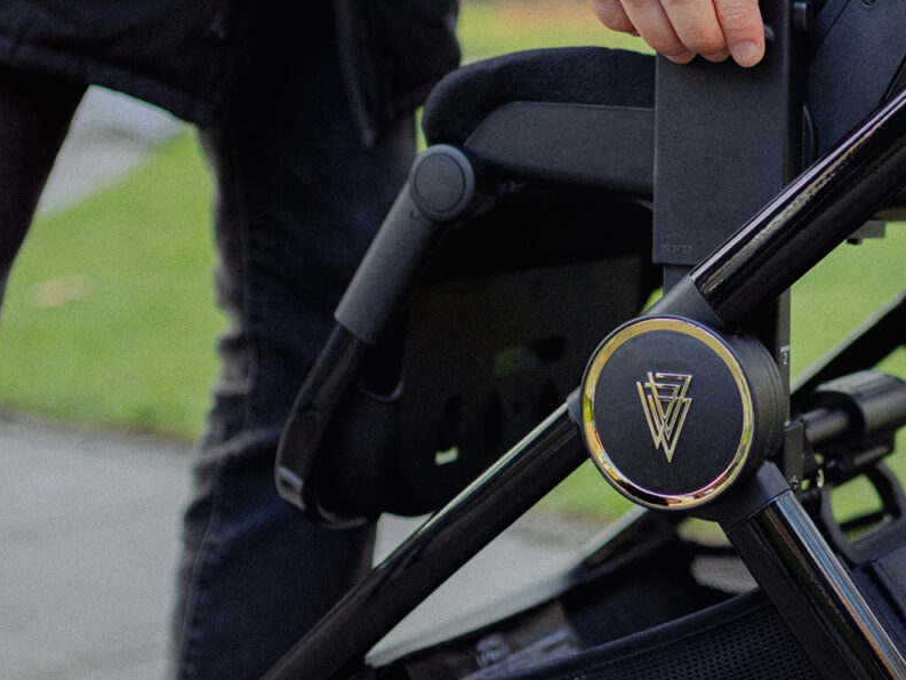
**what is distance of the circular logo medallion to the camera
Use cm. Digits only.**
97.7

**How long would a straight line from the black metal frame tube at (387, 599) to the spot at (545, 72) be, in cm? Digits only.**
26.6

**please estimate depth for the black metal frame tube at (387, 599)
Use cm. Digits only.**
109.4

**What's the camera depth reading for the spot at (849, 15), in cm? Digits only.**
101.7

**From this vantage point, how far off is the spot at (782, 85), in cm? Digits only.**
99.3

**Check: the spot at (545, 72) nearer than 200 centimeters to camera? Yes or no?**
Yes

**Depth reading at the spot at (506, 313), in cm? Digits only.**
126.1

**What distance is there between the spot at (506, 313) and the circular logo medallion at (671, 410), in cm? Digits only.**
29.9

